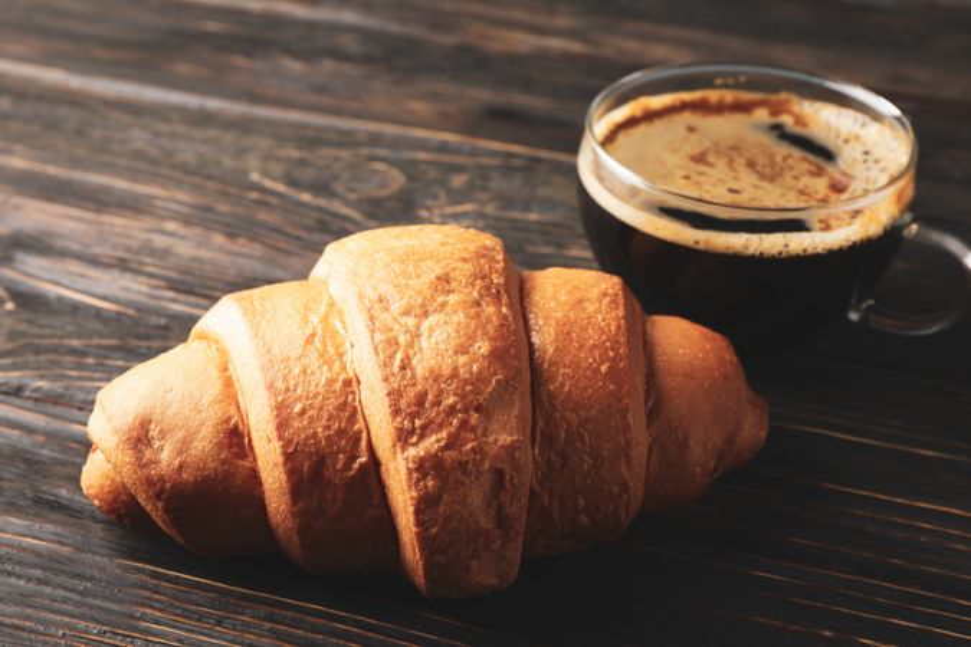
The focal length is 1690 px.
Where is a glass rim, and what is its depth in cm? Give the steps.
Pixel: (763, 71)
Endpoints: (584, 120), (915, 148)
Apparent size = √((915 - 584)² + (148 - 120)²) = 332 px
Real size ≈ 8.5 cm
Depth = focal length × real size / apparent size = 1690 × 8.5 / 332 = 43.3 cm
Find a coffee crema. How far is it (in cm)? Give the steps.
Pixel: (748, 171)
Endpoints: (579, 160), (912, 183)
Apparent size = √((912 - 579)² + (183 - 160)²) = 334 px
Real size ≈ 8.3 cm
Depth = focal length × real size / apparent size = 1690 × 8.3 / 334 = 42.0 cm
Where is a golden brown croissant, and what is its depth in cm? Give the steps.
Pixel: (420, 416)
Endpoints: (92, 439), (760, 398)
Apparent size = √((760 - 92)² + (439 - 398)²) = 669 px
Real size ≈ 14.1 cm
Depth = focal length × real size / apparent size = 1690 × 14.1 / 669 = 35.6 cm
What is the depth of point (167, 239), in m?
0.47
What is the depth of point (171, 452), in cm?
35.3
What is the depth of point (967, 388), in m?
0.43
